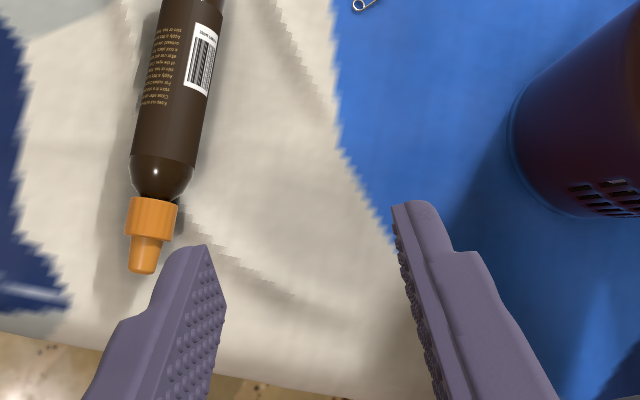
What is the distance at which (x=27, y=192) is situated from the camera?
0.253 metres

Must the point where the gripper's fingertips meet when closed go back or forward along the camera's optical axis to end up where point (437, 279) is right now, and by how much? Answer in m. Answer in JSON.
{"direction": "back", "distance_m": 0.042}

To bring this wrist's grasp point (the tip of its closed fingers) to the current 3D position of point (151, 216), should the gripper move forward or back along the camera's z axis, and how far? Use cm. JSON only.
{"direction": "forward", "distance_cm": 8.9}

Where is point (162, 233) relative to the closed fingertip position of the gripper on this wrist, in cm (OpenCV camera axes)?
(-6.1, -0.1, 9.1)

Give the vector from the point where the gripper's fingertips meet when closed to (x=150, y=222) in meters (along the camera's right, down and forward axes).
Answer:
(-0.066, -0.006, 0.089)

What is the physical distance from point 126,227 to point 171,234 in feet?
0.060

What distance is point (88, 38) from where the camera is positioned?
268 mm

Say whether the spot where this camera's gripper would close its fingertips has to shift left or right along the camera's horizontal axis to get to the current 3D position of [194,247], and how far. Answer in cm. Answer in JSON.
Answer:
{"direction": "left", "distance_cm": 2.8}

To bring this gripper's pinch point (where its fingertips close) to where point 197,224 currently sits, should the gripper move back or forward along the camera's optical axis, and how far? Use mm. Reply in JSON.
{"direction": "forward", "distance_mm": 111}

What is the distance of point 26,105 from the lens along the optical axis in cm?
25.7

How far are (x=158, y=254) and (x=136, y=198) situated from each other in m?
0.025

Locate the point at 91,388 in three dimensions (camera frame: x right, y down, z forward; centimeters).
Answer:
(-4.0, 3.3, 10.4)

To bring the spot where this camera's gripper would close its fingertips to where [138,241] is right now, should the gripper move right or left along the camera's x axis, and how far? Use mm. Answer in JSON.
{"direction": "left", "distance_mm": 71}

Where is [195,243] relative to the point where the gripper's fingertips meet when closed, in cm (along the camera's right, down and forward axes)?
(-5.2, 0.5, 11.2)

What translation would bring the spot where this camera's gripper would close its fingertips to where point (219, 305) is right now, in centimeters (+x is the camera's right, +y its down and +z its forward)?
(-2.2, 1.2, -0.5)

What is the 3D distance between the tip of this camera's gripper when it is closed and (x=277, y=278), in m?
0.122

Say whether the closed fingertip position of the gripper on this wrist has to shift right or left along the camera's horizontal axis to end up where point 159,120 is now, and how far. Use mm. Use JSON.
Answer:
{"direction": "left", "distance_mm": 63}

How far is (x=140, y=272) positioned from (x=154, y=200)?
30 mm

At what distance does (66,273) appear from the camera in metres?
0.252

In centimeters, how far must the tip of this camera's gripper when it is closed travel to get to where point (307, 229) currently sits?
12.9
